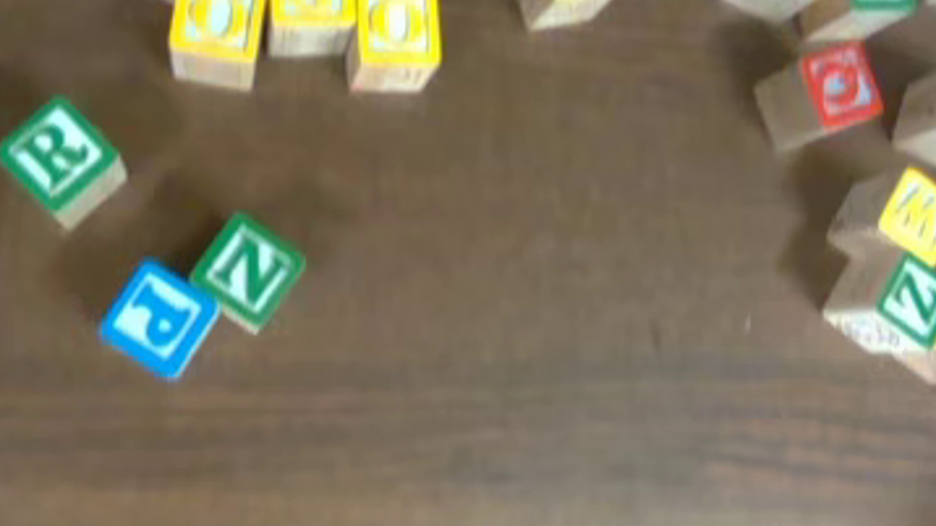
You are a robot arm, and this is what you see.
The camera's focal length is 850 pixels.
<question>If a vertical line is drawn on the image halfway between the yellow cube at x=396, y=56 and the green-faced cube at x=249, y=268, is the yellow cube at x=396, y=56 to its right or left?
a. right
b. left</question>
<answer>a. right</answer>
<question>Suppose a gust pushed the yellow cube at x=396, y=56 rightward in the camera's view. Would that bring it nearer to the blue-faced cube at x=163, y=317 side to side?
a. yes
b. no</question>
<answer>b. no</answer>
